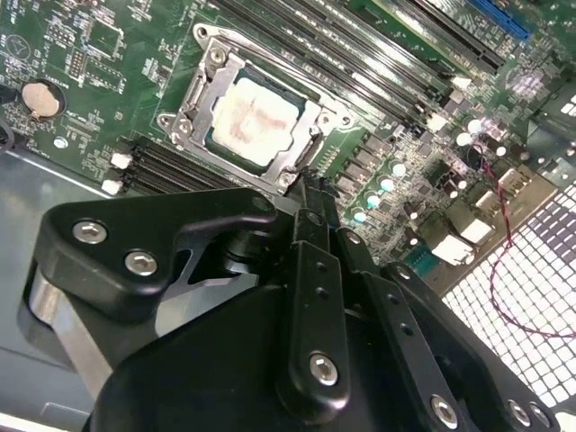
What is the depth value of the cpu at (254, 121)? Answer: Maybe 0.207 m.
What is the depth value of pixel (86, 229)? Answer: Maybe 0.071 m.
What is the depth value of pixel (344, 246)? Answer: Maybe 0.117 m.
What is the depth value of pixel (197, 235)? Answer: Maybe 0.090 m.
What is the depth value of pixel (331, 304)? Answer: Maybe 0.080 m.
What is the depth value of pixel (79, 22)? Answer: Maybe 0.188 m.
